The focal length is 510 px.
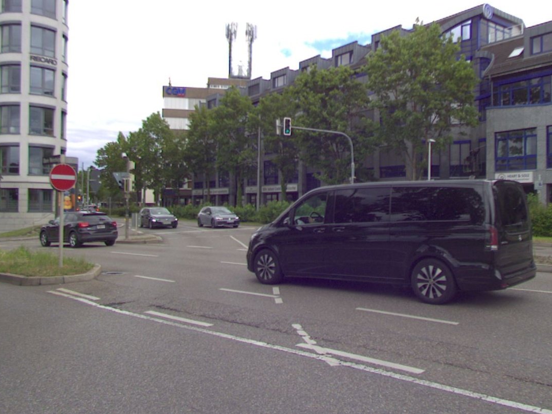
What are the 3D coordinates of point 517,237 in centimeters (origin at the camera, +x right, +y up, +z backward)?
(318, -39, -659)

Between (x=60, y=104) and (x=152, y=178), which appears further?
(x=152, y=178)

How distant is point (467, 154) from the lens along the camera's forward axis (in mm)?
41479

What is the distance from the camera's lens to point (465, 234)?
7.21m

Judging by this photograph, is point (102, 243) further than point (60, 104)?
No

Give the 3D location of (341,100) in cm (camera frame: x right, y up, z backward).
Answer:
(548, 855, -4157)

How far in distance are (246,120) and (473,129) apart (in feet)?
72.8

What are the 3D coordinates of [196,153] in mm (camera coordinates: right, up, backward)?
(-9470, 6263, -61334)

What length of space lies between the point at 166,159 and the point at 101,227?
201 feet

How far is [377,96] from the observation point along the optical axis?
121 ft

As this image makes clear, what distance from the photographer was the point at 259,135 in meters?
52.8

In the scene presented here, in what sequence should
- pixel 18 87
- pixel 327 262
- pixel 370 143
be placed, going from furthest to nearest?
pixel 18 87, pixel 370 143, pixel 327 262

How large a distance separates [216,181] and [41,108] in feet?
91.6

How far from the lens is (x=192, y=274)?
11902mm

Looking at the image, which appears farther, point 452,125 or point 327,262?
point 452,125

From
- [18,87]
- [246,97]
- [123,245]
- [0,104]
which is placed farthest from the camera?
[246,97]

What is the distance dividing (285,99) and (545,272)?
4340cm

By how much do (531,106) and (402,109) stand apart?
8.42 metres

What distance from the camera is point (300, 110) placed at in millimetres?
45505

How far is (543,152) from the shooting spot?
32673 millimetres

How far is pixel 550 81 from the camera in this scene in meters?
32.8

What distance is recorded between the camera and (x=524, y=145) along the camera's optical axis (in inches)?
1519

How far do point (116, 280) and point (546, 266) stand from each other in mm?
8403
